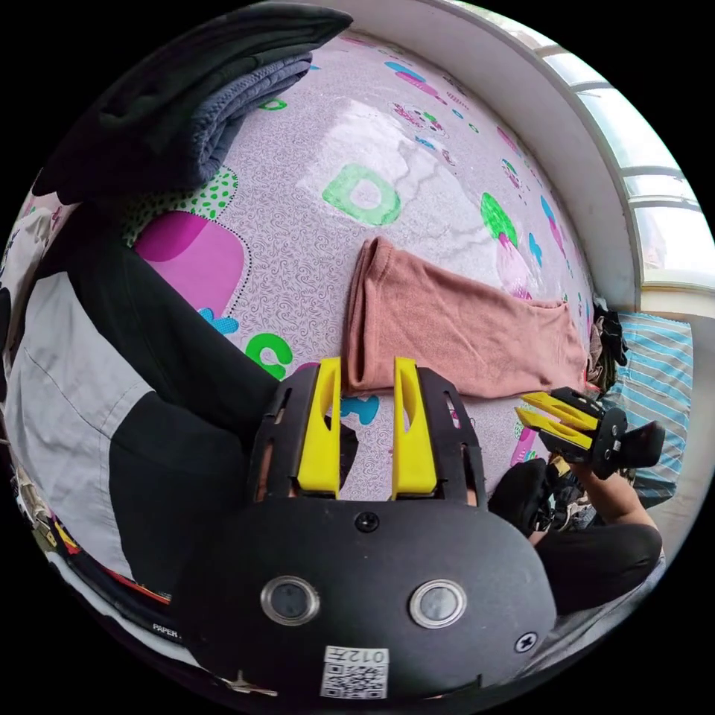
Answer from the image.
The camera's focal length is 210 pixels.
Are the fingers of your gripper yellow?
Yes, they're yellow.

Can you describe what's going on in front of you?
A folded pink garment lies on a mat printed with colourful shapes, with a stack of dark folded fabric at the upper left. My gripper with yellow fingers is in the foreground, and a person's hand is near a second, similar gripper on the right. Bright windows curve along the upper right.

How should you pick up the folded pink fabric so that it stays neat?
Pinch all the layers together at a folded edge and lift slowly so it doesn't unfold.

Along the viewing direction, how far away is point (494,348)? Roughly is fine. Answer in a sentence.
Point (494,348) sits 34 cm from the camera.

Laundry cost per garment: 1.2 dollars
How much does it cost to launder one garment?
Laundering one garment costs 1.2 dollars.

